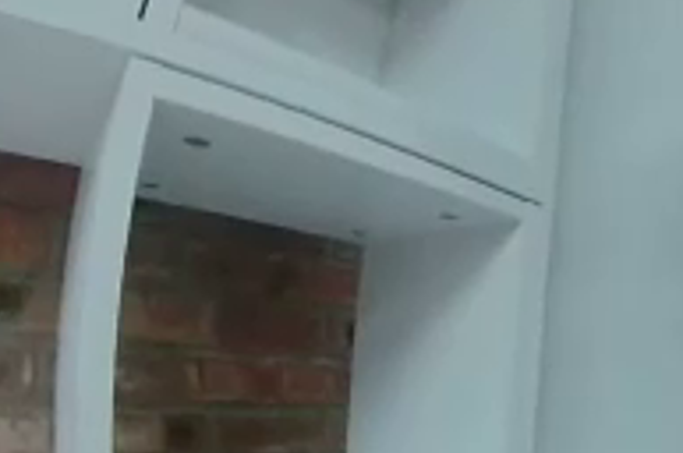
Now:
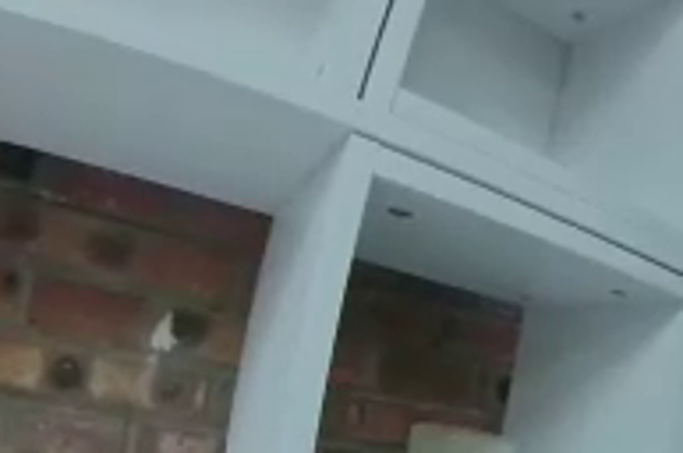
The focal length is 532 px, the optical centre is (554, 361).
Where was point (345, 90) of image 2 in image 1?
[125, 11]
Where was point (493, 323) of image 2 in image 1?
[335, 267]
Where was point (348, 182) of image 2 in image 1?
[130, 110]
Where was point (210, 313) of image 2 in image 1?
[27, 281]
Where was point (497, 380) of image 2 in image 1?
[344, 326]
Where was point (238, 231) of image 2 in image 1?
[49, 188]
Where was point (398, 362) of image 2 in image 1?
[232, 314]
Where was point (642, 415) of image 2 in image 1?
[483, 343]
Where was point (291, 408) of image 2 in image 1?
[87, 359]
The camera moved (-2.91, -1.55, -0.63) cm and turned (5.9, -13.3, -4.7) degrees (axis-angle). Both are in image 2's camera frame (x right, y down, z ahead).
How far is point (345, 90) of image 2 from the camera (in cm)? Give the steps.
Match in image 1: (125, 11)
Lens distortion: too large to triangulate
Depth: about 22.7 cm
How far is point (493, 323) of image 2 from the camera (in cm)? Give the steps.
Match in image 1: (335, 267)
Lens distortion: too large to triangulate
Depth: about 65.9 cm
